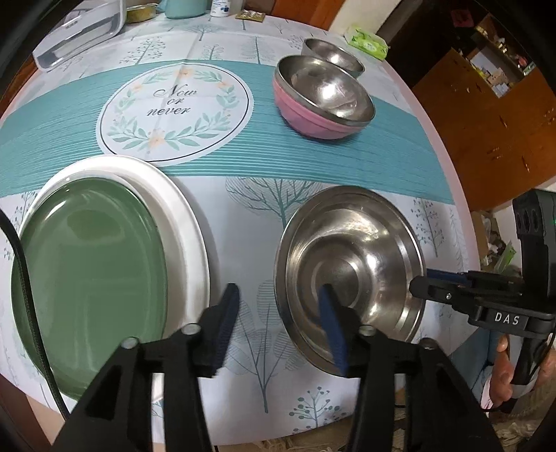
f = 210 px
(1) I'm wondering how far the point at 331,315 is from the white plate at 188,223.
Options: 17 centimetres | 8 centimetres | 6 centimetres | 12 centimetres
Solution: 12 centimetres
(2) Which one is closer to the lens, the point at 308,73 or the point at 373,163, in this image?
Options: the point at 308,73 | the point at 373,163
Solution: the point at 308,73
(3) Along the viewing direction, how far away is the point at 260,98?
Options: 38 centimetres | 14 centimetres | 62 centimetres | 23 centimetres
Solution: 23 centimetres
(4) Measure how far the point at 338,163 and the point at 308,73 are from each other.
Options: 12 centimetres | 25 centimetres
Solution: 12 centimetres
